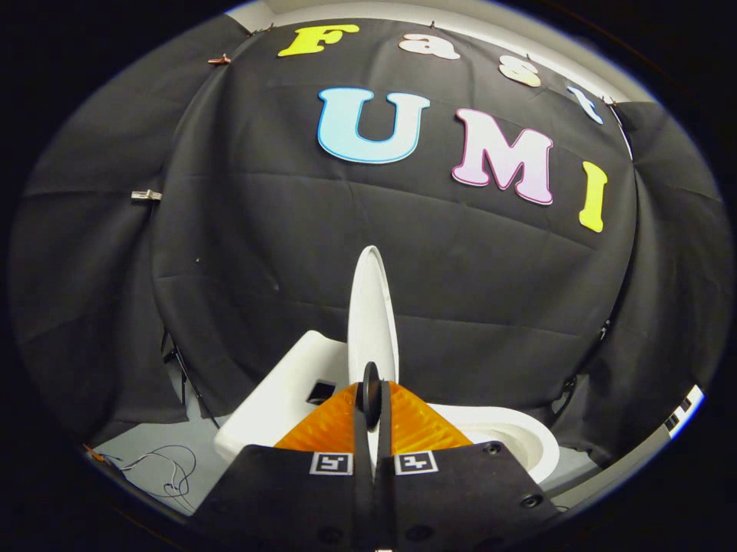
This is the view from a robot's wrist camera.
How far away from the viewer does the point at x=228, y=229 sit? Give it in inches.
~25.6 inches
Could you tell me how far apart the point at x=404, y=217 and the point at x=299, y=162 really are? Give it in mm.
~347 millimetres
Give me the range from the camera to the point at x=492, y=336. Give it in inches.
~29.3 inches
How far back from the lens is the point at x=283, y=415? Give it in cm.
~25.9 centimetres
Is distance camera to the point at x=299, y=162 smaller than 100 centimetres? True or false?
True
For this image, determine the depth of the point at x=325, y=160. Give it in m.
~0.620 metres
